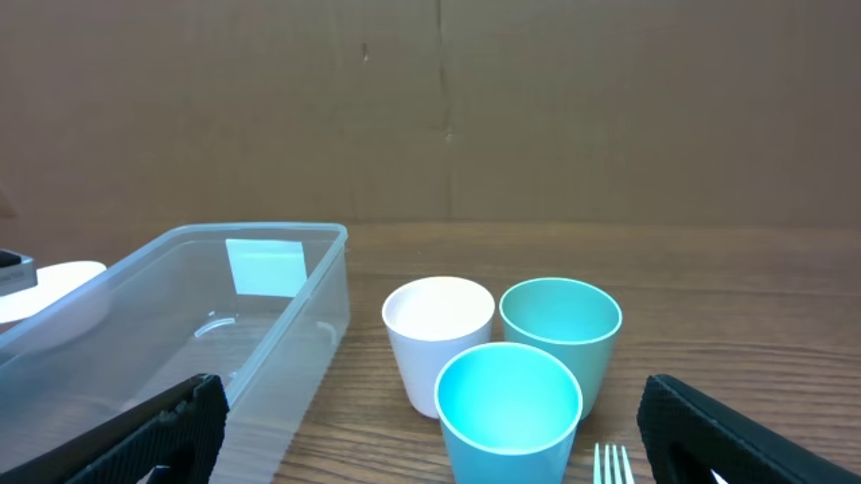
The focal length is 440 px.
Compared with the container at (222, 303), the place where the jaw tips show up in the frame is lower.
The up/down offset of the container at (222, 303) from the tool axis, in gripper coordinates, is 17.7 centimetres down.
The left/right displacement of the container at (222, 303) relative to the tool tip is 21.5 centimetres left.
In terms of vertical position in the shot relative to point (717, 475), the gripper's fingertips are further up.
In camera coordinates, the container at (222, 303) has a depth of 45.4 centimetres.
